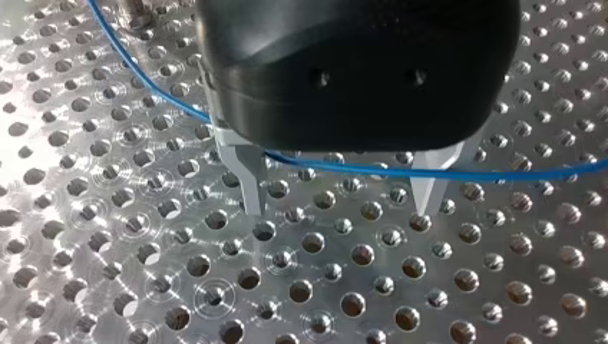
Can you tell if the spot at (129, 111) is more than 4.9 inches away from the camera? yes
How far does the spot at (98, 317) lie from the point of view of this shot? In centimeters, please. ~15.8 centimeters
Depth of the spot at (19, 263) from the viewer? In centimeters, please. ~16.6 centimeters
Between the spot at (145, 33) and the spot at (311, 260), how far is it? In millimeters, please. ~150 millimeters
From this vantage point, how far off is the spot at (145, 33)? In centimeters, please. ~22.7 centimeters
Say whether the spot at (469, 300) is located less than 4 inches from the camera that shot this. no
